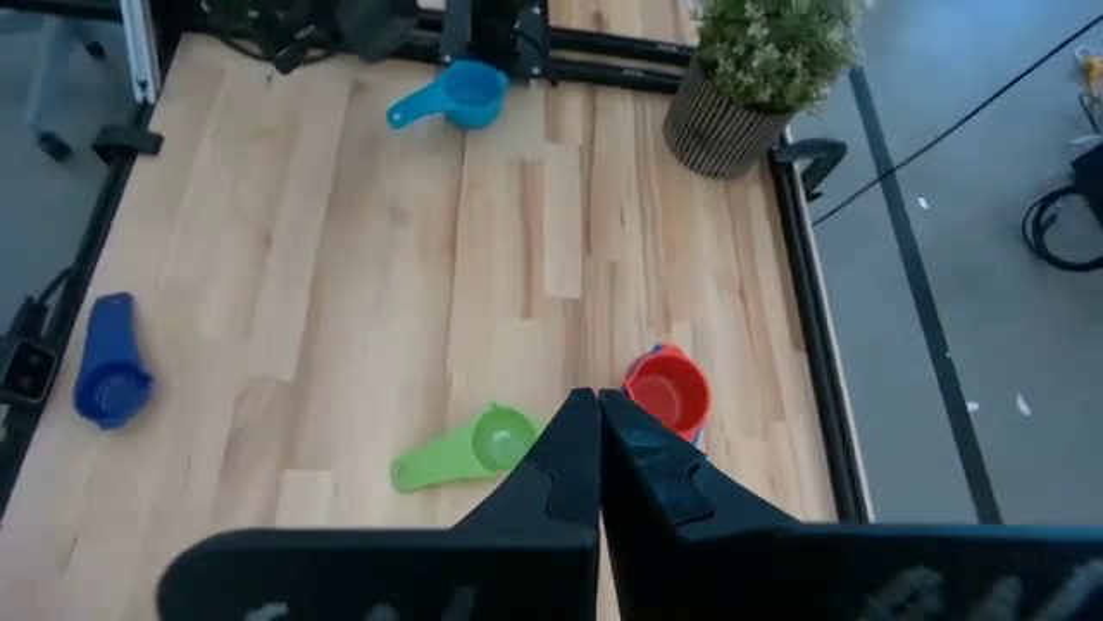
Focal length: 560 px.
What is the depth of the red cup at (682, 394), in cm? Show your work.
True size ≈ 8.2 cm
Edge pixels: (638, 359), (709, 416)
Size in the image = √((709 − 638)² + (416 − 359)²) = 91 px
Depth = focal length × true size ÷ size in the image = 560 × 8.2 ÷ 91 = 50.5 cm
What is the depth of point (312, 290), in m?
0.548
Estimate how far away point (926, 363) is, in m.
1.740
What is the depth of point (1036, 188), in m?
2.159
